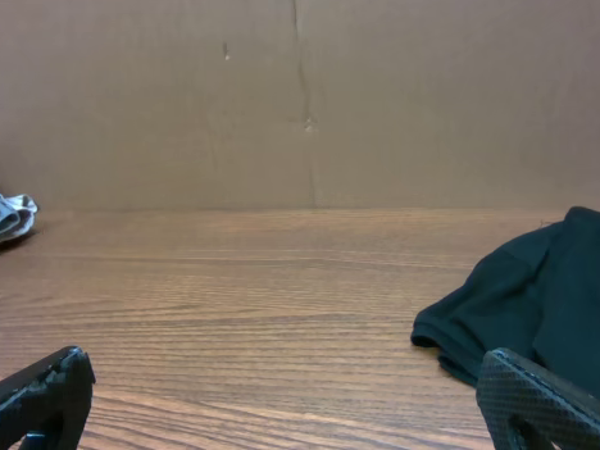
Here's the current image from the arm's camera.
* **range to the black garment located at <580, 296>:** 36.9 cm
* **L/R of the black garment located at <580, 296> w.r.t. gripper:** right
